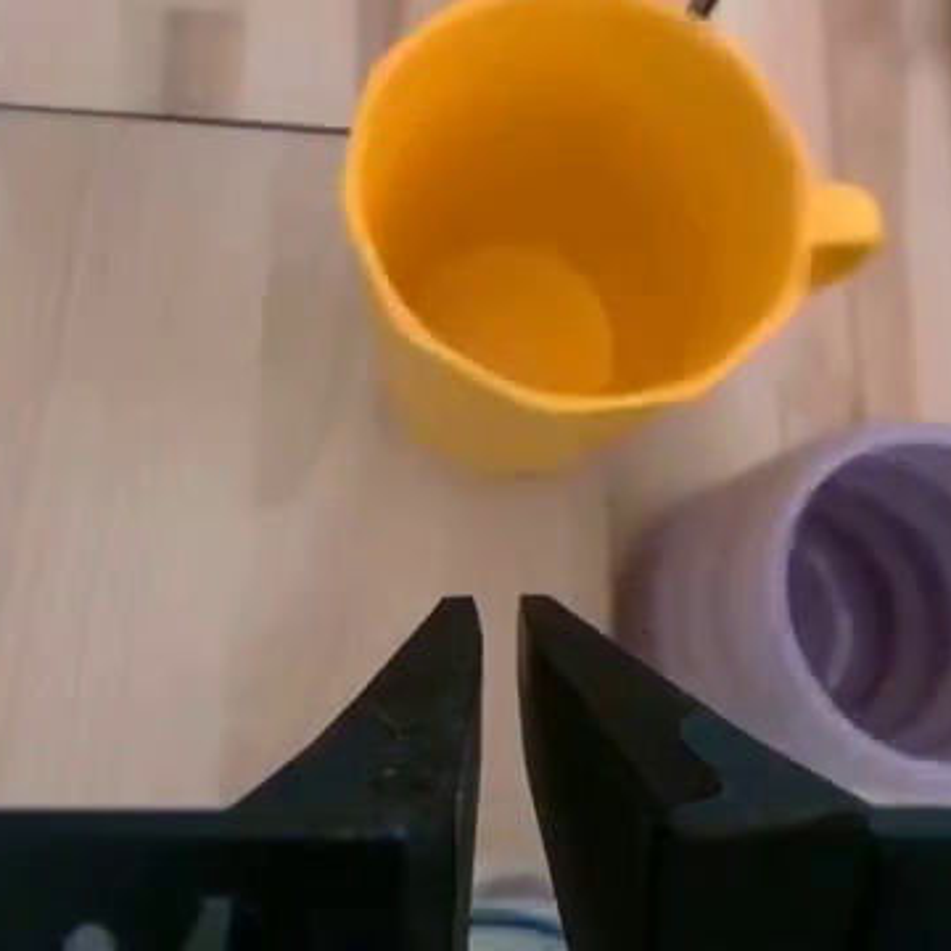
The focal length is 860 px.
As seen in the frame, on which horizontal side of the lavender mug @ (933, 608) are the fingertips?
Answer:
left
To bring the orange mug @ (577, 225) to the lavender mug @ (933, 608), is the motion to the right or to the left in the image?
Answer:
right
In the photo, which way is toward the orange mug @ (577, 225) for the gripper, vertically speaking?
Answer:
up
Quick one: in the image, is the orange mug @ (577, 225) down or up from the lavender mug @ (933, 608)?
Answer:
up
